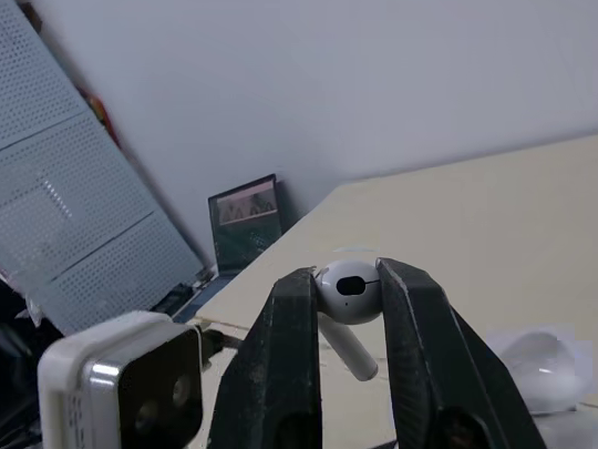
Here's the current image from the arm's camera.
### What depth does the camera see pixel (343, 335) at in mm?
~106 mm

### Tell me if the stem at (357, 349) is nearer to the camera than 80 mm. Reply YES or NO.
NO

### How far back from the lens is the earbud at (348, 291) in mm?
~97 mm

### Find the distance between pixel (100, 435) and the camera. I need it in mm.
~121 mm

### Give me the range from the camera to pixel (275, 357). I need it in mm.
~67 mm

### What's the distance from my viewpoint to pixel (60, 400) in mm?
~126 mm

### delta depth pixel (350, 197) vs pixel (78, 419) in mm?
~641 mm

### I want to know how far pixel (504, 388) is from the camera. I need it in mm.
~62 mm

